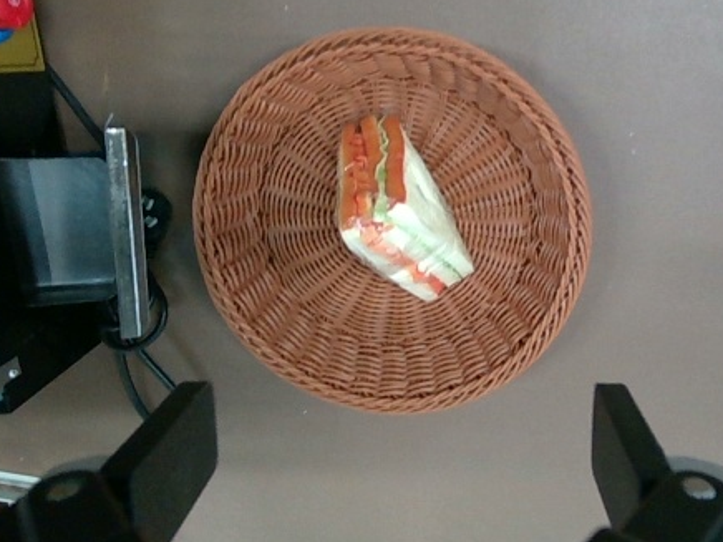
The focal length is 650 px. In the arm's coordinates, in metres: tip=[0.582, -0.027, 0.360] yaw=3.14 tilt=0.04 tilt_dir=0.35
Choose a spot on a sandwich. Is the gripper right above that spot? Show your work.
Sandwich: pixel (400, 209)
Where the gripper would land: (455, 174)
Error right in the image ~ -0.029 m
Error up in the image ~ -0.003 m
Image right, in the arm's axes = (cos(yaw), sin(yaw)) = (cos(3.14), sin(3.14)) = (-1.000, 0.002)
Image up, in the arm's axes = (-sin(yaw), cos(yaw)) = (-0.002, -1.000)
Move = error right * image right + error up * image up = -0.029 * (-1.000, 0.002) + (-0.003) * (-0.002, -1.000) = (0.029, 0.003) m
Target = tip + move = (0.582, -0.027) + (0.029, 0.003) = (0.611, -0.024) m
Distance to move = sqrt(0.029**2 + 0.003**2) = 0.029 m
Lined up (within 0.02 m)? 0.029 >= 0.02, so no
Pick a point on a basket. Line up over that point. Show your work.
Basket: pixel (261, 275)
Where the gripper would land: (455, 174)
Error right in the image ~ -0.157 m
Error up in the image ~ -0.081 m
Image right, in the arm's axes = (cos(yaw), sin(yaw)) = (cos(3.14), sin(3.14)) = (-1.000, 0.002)
Image up, in the arm's axes = (-sin(yaw), cos(yaw)) = (-0.002, -1.000)
Move = error right * image right + error up * image up = -0.157 * (-1.000, 0.002) + (-0.081) * (-0.002, -1.000) = (0.157, 0.081) m
Target = tip + move = (0.582, -0.027) + (0.157, 0.081) = (0.739, 0.054) m
Distance to move = sqrt(0.157**2 + 0.081**2) = 0.177 m
Lined up to begin with (within 0.02 m)? 0.177 >= 0.02, so no
